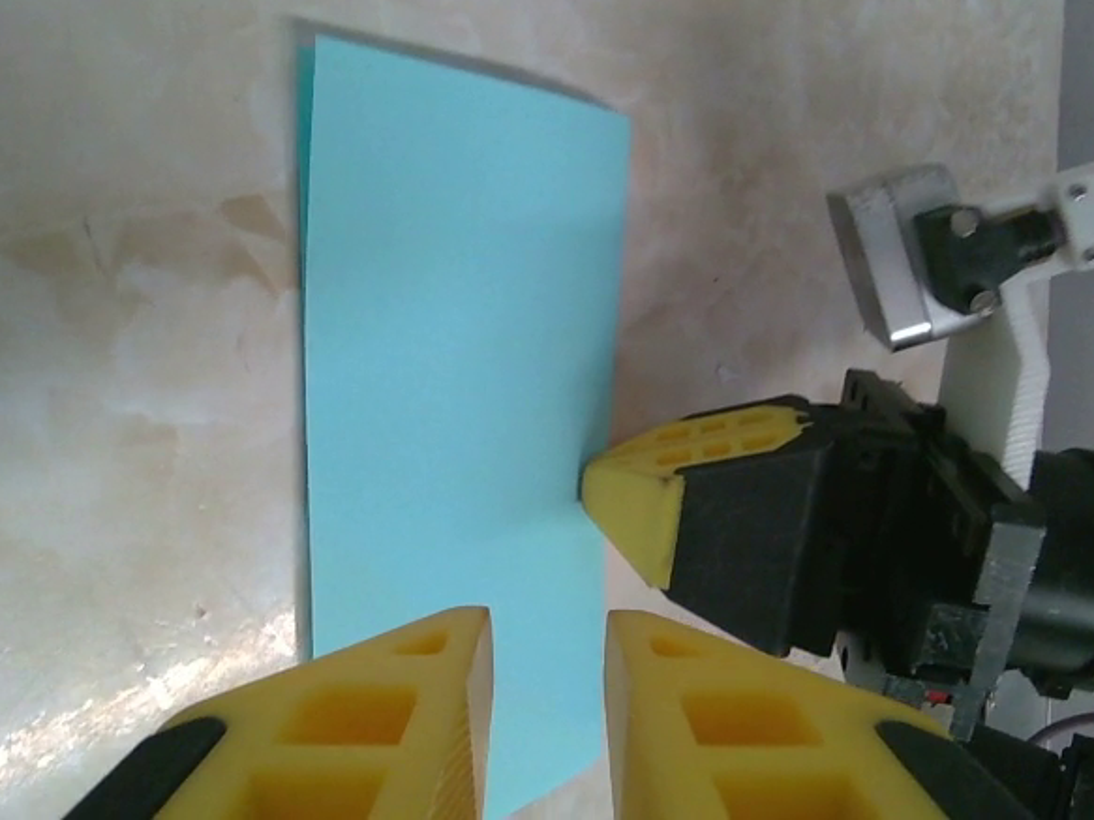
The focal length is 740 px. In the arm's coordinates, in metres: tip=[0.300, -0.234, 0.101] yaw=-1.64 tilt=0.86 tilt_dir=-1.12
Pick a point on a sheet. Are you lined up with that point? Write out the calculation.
Sheet: at (453, 389)
Spot straight below the gripper: (259, 517)
Error right in the image: about 0.049 m
Error up in the image: about 0.023 m
Image right, in the arm's axes = (cos(yaw), sin(yaw)) = (cos(-1.64), sin(-1.64)) = (-0.069, -0.998)
Image up, in the arm's axes = (-sin(yaw), cos(yaw)) = (0.998, -0.069)
Move = error right * image right + error up * image up = 0.049 * (-0.069, -0.998) + 0.023 * (0.998, -0.069) = (0.020, -0.050) m
Target = tip + move = (0.300, -0.234) + (0.020, -0.050) = (0.320, -0.284) m
Distance to move = sqrt(0.020^2 + (-0.050)^2) = 0.054 m
Lined up (within 0.02 m)? 0.054 >= 0.02, so no
